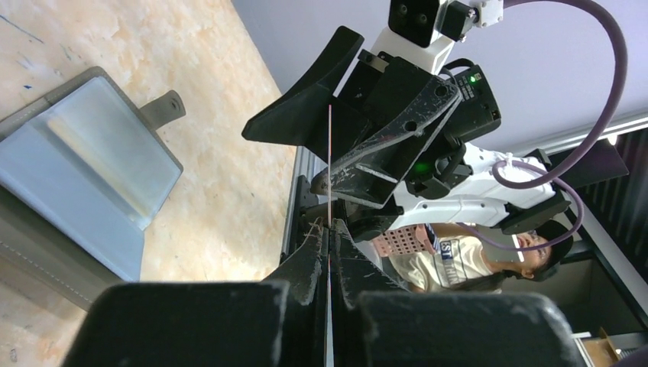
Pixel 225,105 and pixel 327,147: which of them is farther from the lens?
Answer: Pixel 225,105.
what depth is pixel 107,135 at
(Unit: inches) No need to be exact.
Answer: Roughly 9 inches.
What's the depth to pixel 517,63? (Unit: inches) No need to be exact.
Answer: Roughly 26 inches.
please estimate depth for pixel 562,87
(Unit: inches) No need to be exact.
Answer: Roughly 28 inches.
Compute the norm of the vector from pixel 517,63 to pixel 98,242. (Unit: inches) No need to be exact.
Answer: Roughly 30 inches.
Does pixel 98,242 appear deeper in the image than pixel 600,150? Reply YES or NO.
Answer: NO.
